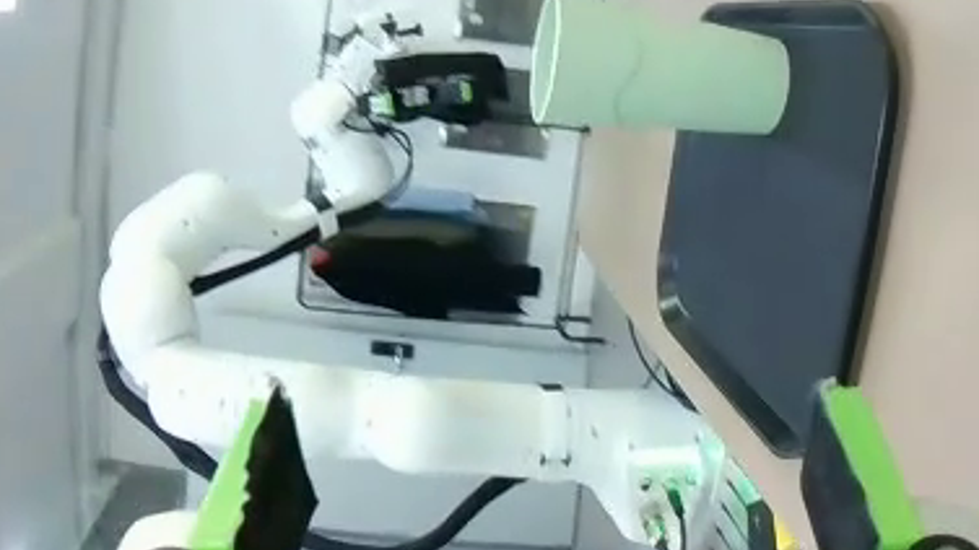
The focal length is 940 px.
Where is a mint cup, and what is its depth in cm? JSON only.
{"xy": [614, 63], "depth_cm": 56.6}
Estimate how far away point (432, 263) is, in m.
4.202
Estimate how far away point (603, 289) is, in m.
4.378
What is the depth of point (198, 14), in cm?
417.8
